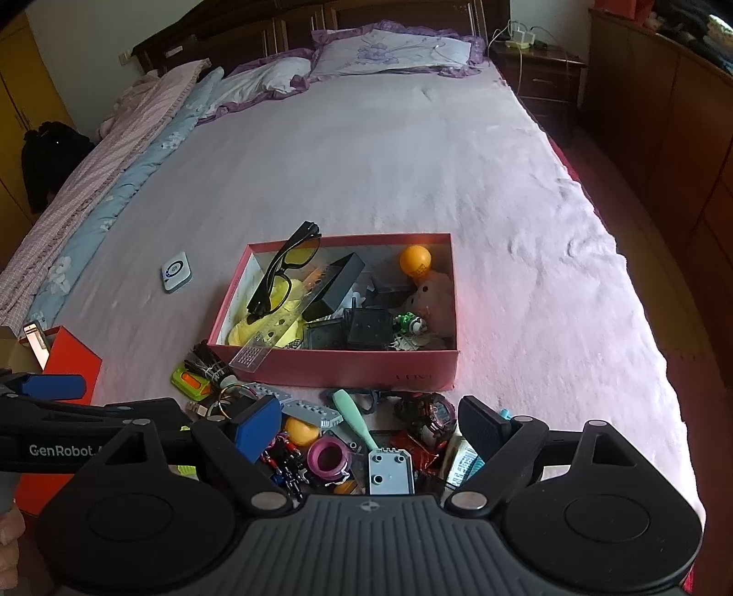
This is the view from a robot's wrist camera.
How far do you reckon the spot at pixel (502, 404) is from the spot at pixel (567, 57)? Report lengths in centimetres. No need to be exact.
Around 164 centimetres, point to point.
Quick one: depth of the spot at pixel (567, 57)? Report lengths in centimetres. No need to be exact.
Somewhere near 101 centimetres.
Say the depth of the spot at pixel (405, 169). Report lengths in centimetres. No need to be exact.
66 centimetres or so.
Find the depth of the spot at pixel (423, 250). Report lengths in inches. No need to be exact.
Somewhere near 16 inches.
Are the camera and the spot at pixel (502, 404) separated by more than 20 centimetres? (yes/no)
Yes.
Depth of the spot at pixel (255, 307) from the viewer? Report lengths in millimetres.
The depth is 380 millimetres.
